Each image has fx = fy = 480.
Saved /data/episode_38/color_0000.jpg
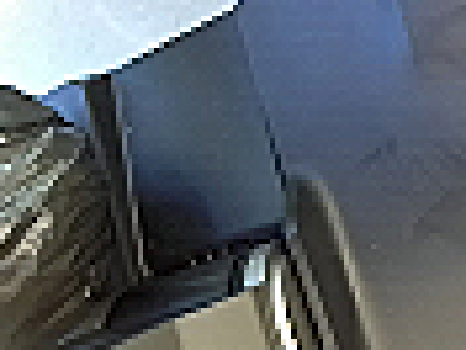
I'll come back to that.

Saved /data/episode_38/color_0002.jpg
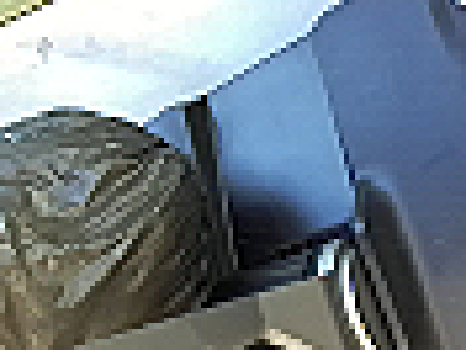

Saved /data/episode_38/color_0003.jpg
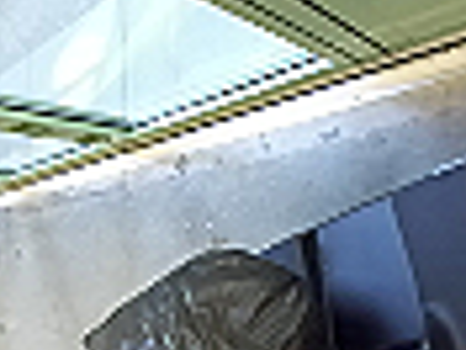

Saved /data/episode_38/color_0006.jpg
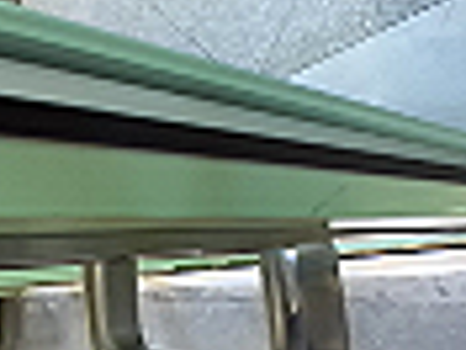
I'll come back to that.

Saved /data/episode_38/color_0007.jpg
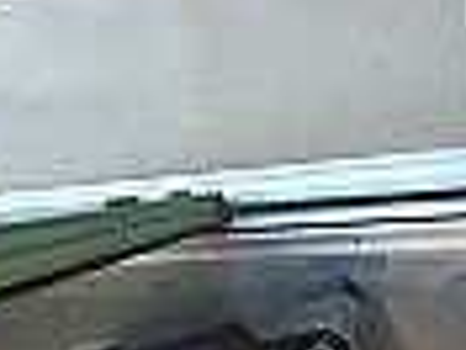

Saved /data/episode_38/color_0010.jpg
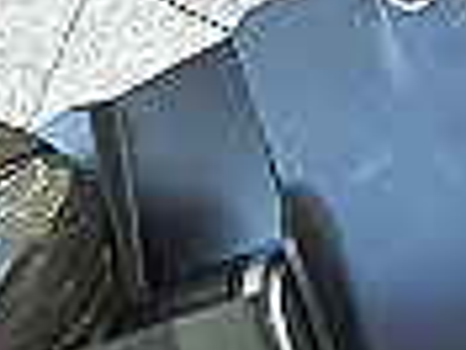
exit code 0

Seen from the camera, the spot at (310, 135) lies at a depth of 43 cm.
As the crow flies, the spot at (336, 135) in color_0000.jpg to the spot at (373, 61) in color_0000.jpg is 7 cm.
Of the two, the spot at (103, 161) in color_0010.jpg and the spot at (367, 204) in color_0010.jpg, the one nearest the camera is the spot at (367, 204) in color_0010.jpg.
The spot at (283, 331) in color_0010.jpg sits 33 cm from the camera.
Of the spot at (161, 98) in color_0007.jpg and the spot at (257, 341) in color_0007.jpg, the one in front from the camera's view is the spot at (257, 341) in color_0007.jpg.
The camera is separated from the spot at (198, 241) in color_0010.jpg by 50 cm.
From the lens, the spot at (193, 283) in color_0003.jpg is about 72 cm away.
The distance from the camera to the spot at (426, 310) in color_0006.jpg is 120 cm.
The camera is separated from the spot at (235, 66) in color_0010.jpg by 51 cm.
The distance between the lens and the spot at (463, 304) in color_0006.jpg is 113 cm.
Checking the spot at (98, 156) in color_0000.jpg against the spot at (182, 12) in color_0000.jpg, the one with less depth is the spot at (98, 156) in color_0000.jpg.
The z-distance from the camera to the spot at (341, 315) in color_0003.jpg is 79 cm.
